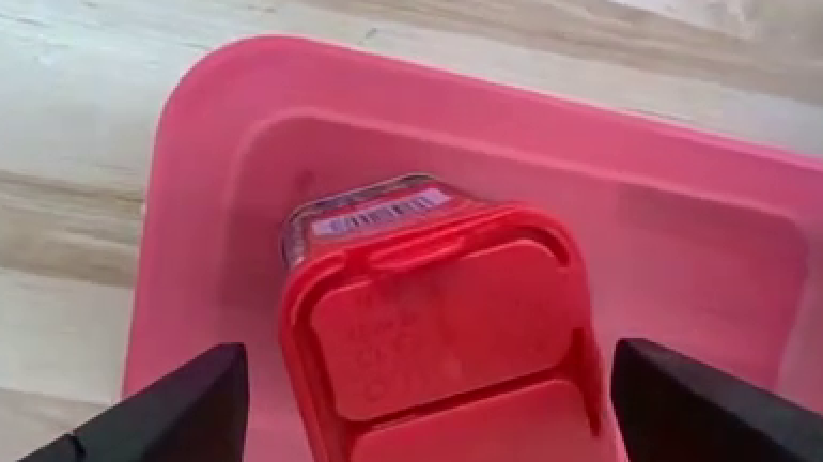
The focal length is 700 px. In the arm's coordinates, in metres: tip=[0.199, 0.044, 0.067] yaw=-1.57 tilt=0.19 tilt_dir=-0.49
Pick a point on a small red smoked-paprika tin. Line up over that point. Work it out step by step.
Small red smoked-paprika tin: at (439, 347)
Going straight down, the gripper lands at: (448, 379)
Error right in the image ~ -0.003 m
Error up in the image ~ 0.006 m
Image right, in the arm's axes = (cos(yaw), sin(yaw)) = (cos(-1.57), sin(-1.57)) = (0.001, -1.000)
Image up, in the arm's axes = (-sin(yaw), cos(yaw)) = (1.000, 0.001)
Move = error right * image right + error up * image up = -0.003 * (0.001, -1.000) + 0.006 * (1.000, 0.001) = (0.006, 0.003) m
Target = tip + move = (0.199, 0.044) + (0.006, 0.003) = (0.205, 0.047) m
Length of the move = sqrt(0.006**2 + 0.003**2) = 0.007 m
Lined up to begin with (within 0.02 m)? 0.007 < 0.02, so yes
